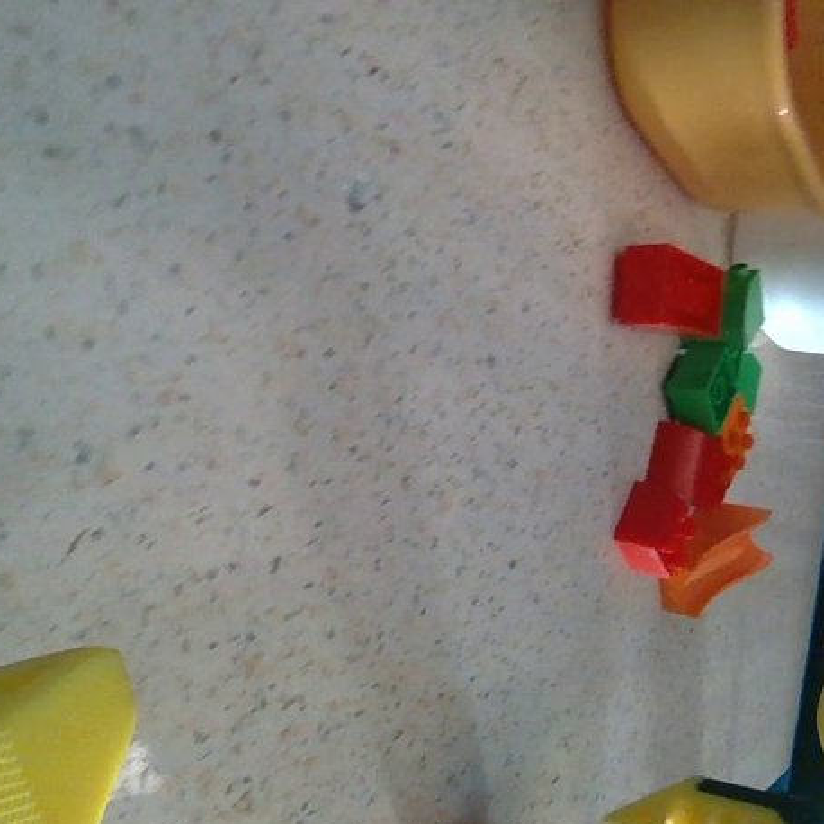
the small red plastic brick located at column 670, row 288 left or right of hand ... Right
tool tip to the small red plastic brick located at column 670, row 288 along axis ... 20.6 cm
